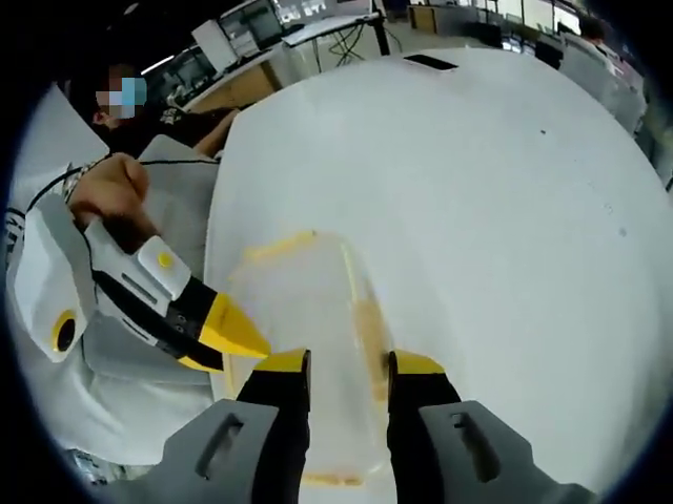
How far back from the white table at pixel <505, 210> is the surface at <314, 146> along the optical axis? [mm] A rough figure will do. 122mm.
What is the true 3D distance from the container at pixel <305, 299> to the white table at pixel <505, 210>? [mm] A rough figure will do. 236mm.
Quick one: the surface at <260, 263> nearer the lens than the container at pixel <305, 299>? No.
I need to know if the surface at <270, 170> is closer than 670mm to the camera. Yes.
How much distance lies between the surface at <270, 170> and the surface at <529, 224>, point to point? [mm] A rough figure will do. 365mm.
How far apart, point to point, are the surface at <314, 146> and the surface at <416, 245>? [mm] A rough figure will do. 225mm.
